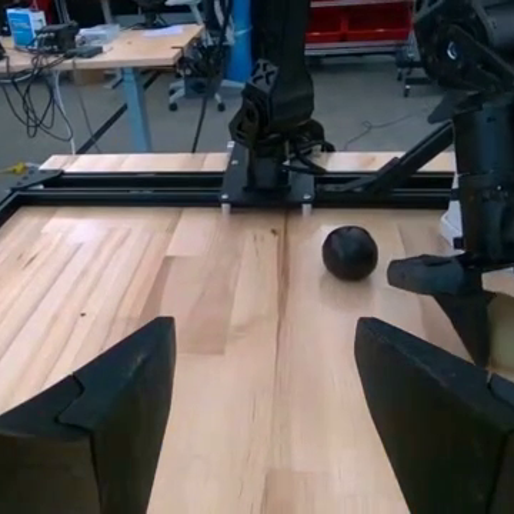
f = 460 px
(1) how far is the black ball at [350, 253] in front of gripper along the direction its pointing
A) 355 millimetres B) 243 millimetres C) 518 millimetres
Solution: A
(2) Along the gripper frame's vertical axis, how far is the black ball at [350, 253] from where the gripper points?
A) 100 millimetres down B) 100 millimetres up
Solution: A
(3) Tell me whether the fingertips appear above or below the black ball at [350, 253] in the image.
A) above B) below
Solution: B
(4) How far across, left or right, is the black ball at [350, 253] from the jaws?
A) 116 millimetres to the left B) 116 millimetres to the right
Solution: B
